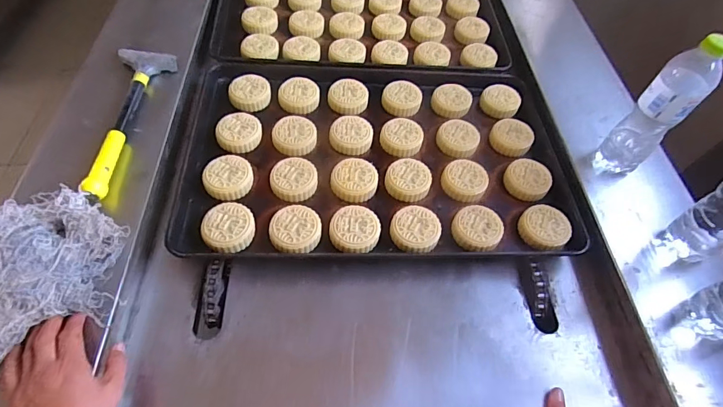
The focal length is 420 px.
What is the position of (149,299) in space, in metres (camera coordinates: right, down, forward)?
(-0.280, 0.126, 0.559)

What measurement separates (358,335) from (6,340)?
1.262 ft

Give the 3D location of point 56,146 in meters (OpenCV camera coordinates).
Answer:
(-0.454, -0.085, 0.630)

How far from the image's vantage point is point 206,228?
577mm

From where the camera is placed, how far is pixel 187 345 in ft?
1.73

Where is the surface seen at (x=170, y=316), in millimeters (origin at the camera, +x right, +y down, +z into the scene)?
(-247, 146, 547)

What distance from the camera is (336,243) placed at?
1.939ft

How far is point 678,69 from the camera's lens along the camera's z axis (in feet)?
1.77

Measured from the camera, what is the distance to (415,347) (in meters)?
0.55

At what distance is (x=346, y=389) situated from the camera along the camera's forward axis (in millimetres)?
512

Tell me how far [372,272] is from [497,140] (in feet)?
1.07

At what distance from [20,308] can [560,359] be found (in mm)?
641

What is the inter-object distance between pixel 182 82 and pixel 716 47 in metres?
0.76

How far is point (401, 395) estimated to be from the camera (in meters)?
0.51

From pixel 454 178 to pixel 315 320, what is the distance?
0.992 feet

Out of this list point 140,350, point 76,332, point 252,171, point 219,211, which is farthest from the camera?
point 252,171

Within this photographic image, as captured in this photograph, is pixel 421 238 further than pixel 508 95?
No

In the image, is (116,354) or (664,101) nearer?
(116,354)

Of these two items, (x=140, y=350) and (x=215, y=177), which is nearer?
(x=140, y=350)

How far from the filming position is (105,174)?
0.59 metres

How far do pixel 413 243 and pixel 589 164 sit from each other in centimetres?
33.1

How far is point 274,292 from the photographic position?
57.4cm

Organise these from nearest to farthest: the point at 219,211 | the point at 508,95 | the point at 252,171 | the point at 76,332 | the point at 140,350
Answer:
the point at 76,332, the point at 140,350, the point at 219,211, the point at 252,171, the point at 508,95
